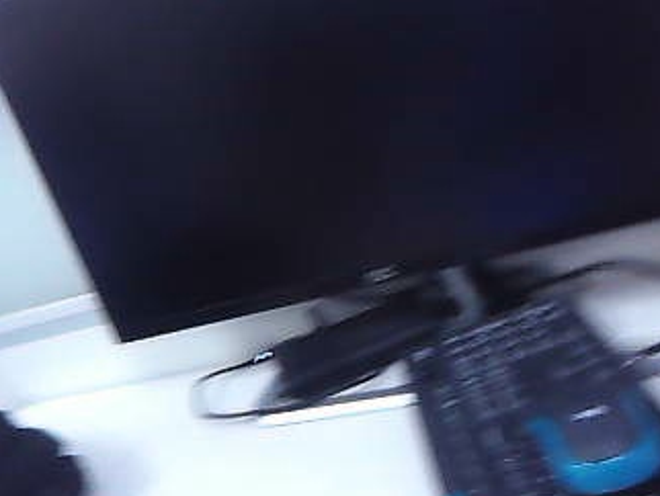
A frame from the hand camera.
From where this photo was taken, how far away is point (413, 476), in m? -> 0.630 metres
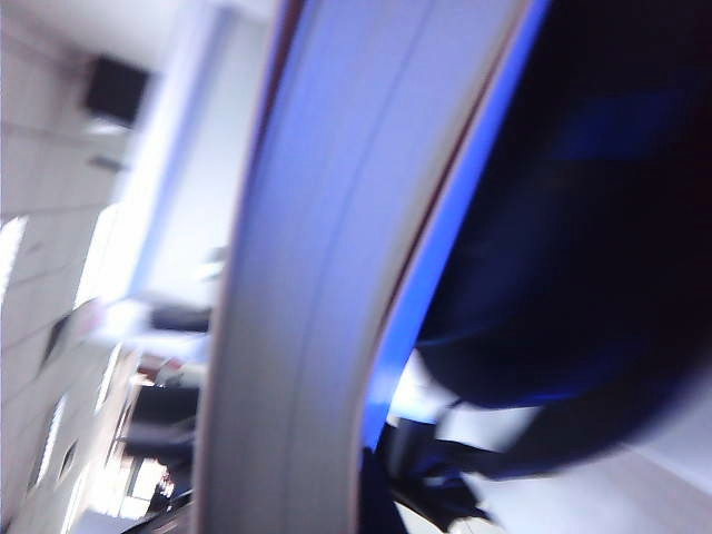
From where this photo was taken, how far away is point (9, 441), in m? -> 4.318 metres
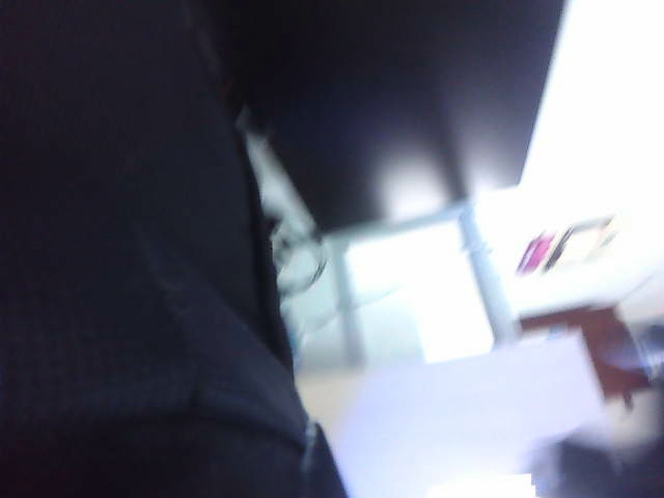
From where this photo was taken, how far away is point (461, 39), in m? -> 0.450 metres
